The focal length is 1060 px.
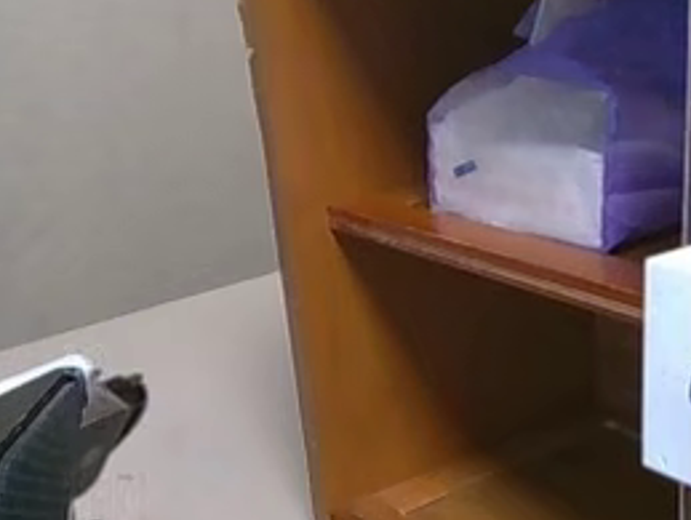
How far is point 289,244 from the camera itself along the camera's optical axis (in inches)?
16.68

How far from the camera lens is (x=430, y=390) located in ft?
1.532

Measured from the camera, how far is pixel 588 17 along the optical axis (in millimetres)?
353

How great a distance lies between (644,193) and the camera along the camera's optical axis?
0.334 metres

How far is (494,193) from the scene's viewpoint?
1.225 ft

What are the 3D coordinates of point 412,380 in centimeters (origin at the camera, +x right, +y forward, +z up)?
(2.9, 46.1, -5.3)

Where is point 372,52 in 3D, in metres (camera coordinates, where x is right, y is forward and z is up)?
(0.010, 0.423, 0.081)

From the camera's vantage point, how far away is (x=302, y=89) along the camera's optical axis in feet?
1.351

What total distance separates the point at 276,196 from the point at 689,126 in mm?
199

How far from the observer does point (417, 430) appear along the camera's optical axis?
1.536 ft

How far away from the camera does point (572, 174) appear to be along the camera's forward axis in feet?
1.120

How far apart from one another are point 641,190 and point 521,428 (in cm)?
19.3

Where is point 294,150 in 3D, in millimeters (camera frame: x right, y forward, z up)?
(-20, 415, 42)

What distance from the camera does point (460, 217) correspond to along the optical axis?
1.280 feet

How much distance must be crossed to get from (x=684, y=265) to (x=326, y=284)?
0.206m
